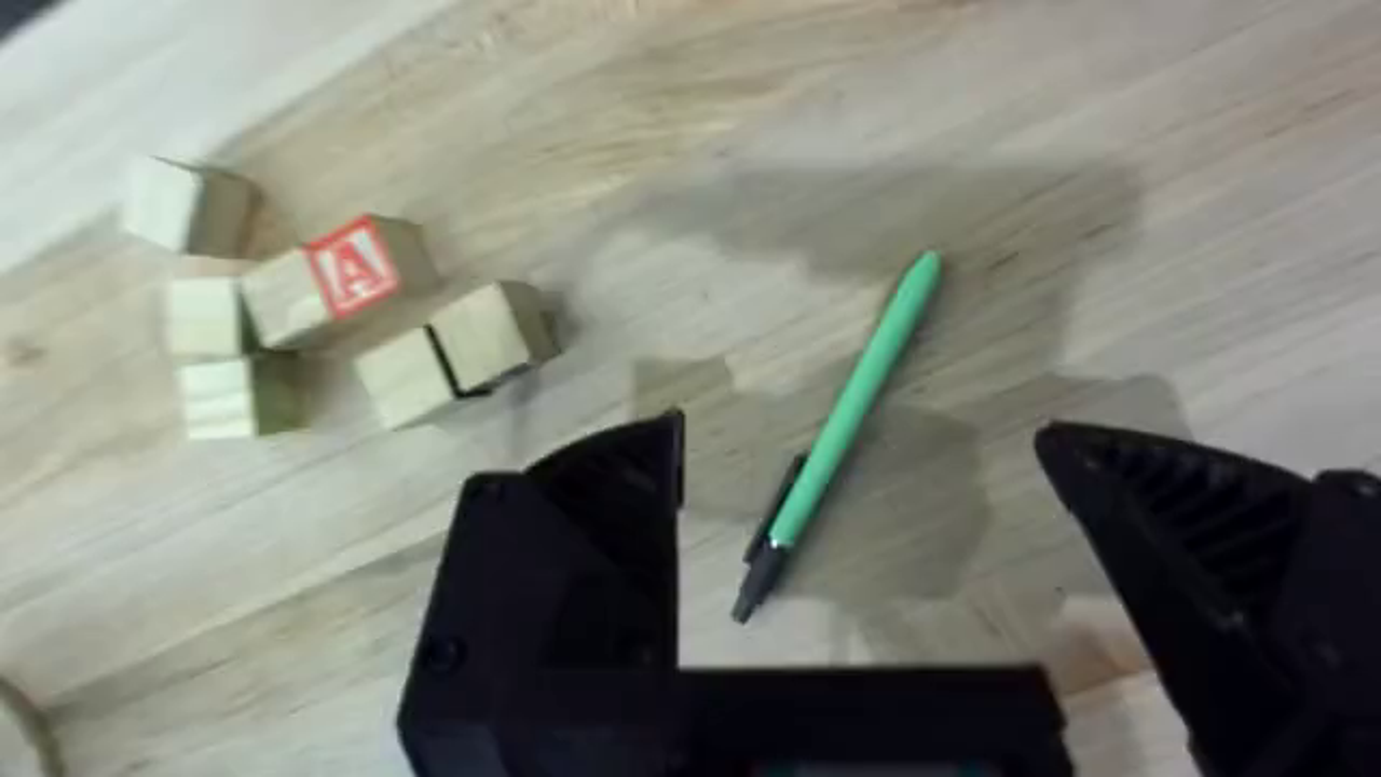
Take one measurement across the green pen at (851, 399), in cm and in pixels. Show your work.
Physical size ~ 14.3 cm
Endpoints: (734, 616), (932, 252)
Size in the image = sqrt((932 - 734)**2 + (616 - 252)**2) = 414 px
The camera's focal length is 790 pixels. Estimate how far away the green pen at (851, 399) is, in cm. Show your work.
Distance from the camera = focal length * physical size / size in the image = 790 * 14.3 / 414 = 27.3 cm
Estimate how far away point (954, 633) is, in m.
0.274
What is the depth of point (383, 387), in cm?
27.8
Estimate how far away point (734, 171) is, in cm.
28.0
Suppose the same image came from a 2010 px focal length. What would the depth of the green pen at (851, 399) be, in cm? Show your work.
Distance from the camera = focal length * physical size / size in the image = 2010 * 14.3 / 414 = 69.4 cm
